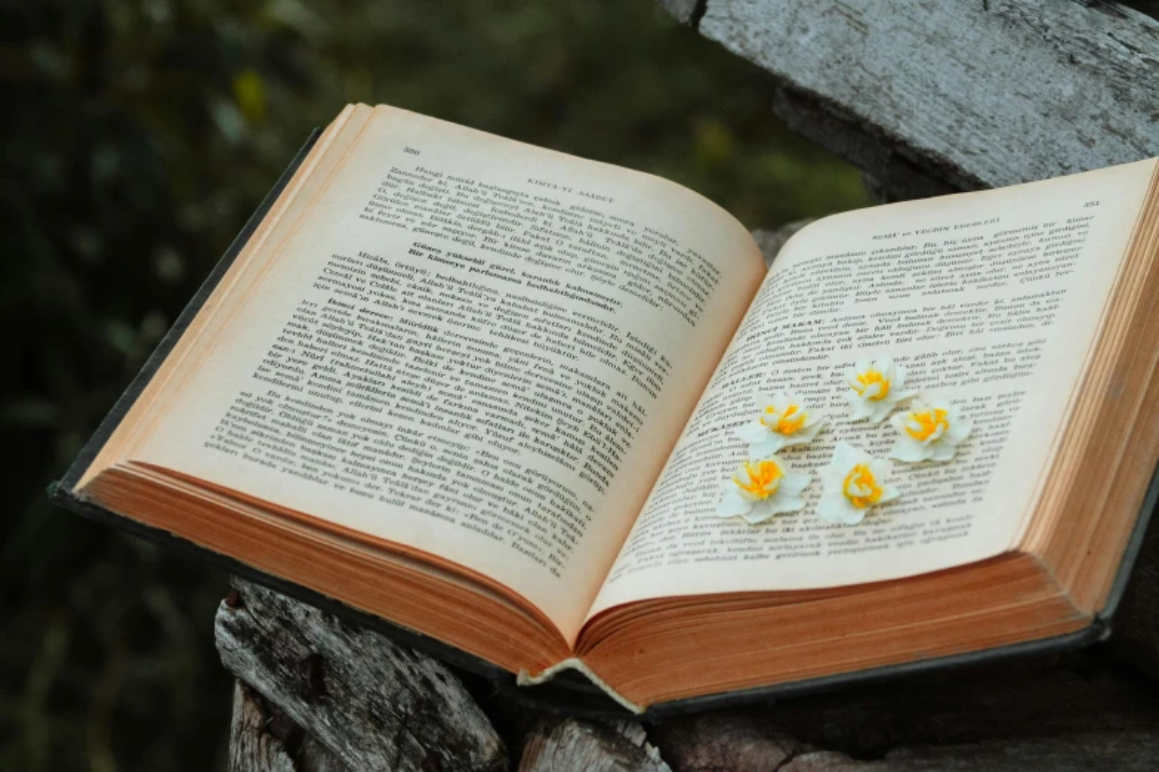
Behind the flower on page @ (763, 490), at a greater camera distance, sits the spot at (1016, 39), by one hundred seventy-three millimetres.
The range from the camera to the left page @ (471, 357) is seven hundred sixty millimetres.
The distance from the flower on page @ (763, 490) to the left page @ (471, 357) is one hundred thirty-six millimetres.
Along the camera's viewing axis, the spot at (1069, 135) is eight hundred fifty-one millimetres out.
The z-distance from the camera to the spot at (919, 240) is seven hundred eighty millimetres.
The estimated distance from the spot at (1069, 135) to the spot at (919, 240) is one hundred fifteen millimetres.
